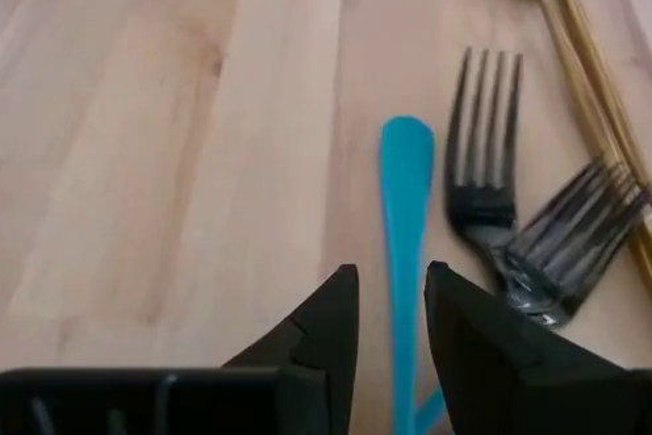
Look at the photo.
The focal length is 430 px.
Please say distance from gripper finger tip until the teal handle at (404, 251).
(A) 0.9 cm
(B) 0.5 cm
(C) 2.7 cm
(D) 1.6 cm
C
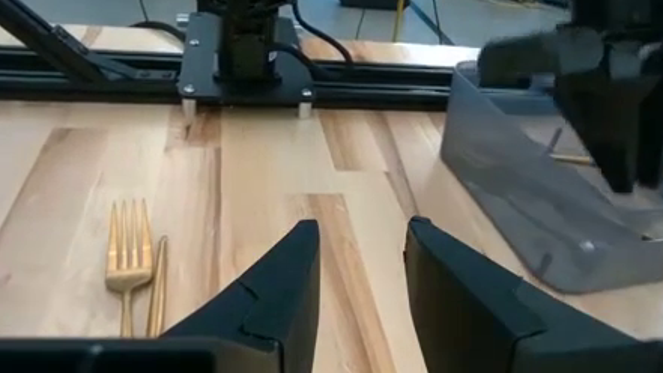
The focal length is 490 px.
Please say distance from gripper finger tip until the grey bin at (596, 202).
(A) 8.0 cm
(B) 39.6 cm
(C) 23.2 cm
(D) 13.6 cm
C
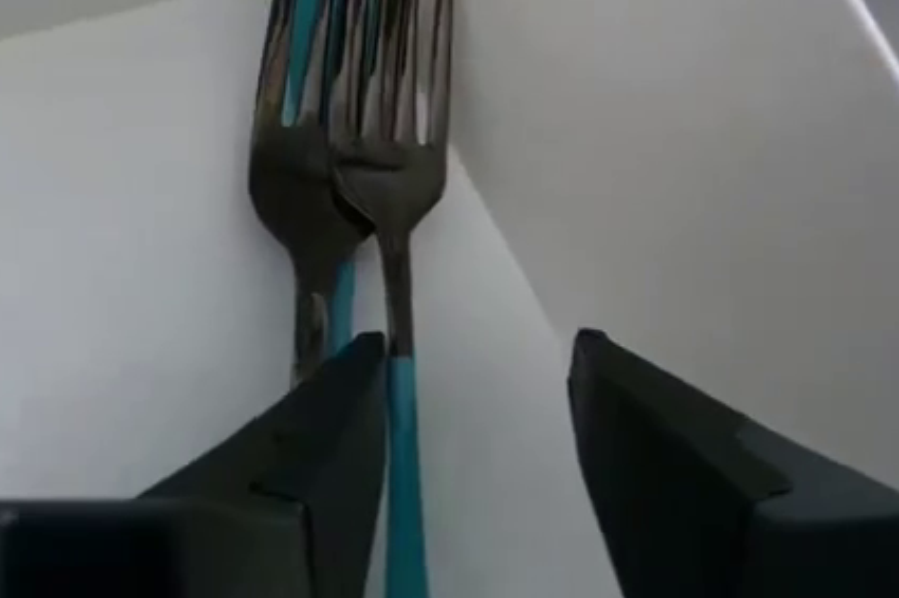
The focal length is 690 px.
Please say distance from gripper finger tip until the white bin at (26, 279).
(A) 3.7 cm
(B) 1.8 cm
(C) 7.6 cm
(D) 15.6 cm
C
